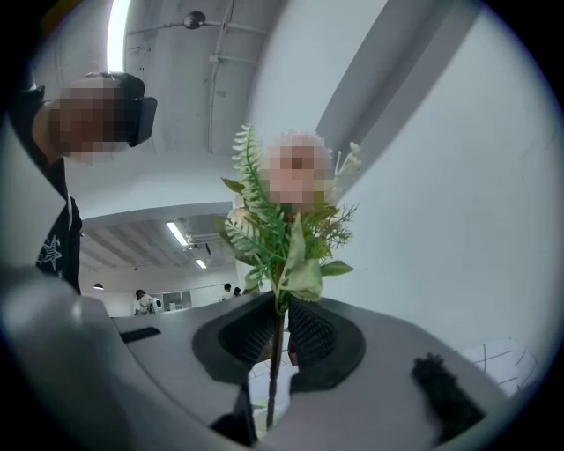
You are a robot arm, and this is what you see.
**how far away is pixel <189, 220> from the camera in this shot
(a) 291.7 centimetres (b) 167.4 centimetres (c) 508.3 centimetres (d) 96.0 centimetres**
a

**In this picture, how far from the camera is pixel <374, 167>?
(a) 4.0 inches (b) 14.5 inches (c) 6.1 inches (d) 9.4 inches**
b

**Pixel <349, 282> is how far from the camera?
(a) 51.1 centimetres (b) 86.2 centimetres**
a

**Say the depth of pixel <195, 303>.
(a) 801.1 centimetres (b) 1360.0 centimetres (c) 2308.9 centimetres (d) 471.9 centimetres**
d

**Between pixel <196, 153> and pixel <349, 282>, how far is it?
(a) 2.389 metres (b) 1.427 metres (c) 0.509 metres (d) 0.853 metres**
a

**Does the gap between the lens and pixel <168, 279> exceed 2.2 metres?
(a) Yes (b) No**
a

